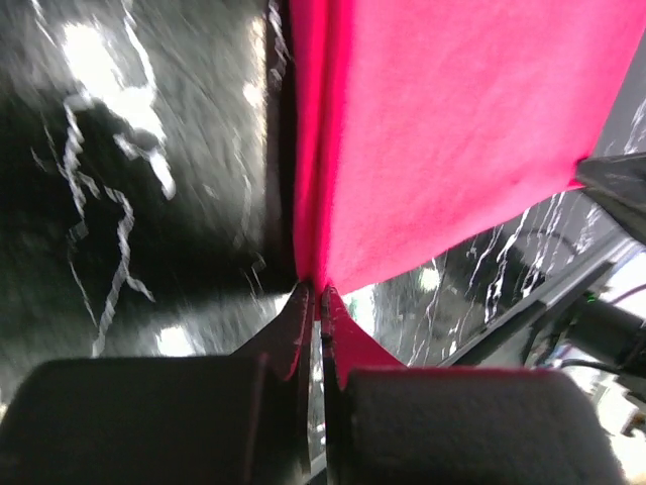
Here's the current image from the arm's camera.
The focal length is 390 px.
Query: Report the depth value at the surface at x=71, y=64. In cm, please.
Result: It's 8.1 cm away.
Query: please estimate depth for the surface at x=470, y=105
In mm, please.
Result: Approximately 165 mm.
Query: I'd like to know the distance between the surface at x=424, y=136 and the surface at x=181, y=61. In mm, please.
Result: About 95 mm apart.
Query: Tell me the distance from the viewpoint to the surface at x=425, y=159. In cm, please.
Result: I'd say 16.0 cm.
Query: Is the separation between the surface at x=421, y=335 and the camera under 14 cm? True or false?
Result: False.
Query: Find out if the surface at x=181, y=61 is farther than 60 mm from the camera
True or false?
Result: True.
